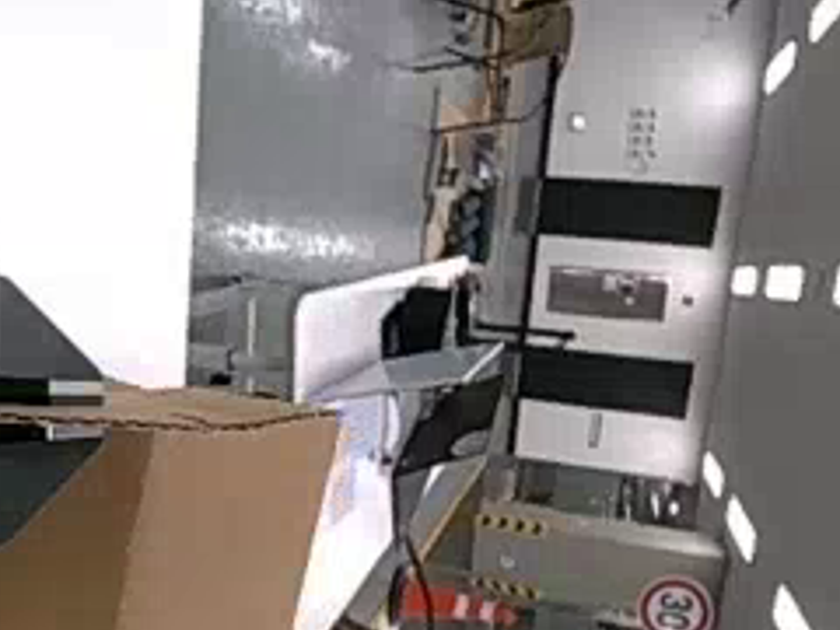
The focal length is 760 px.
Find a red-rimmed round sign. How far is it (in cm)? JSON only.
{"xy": [677, 610], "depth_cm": 501.2}
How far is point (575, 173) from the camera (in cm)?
996.7
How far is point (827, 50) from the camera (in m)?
6.40
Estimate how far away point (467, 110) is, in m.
5.06
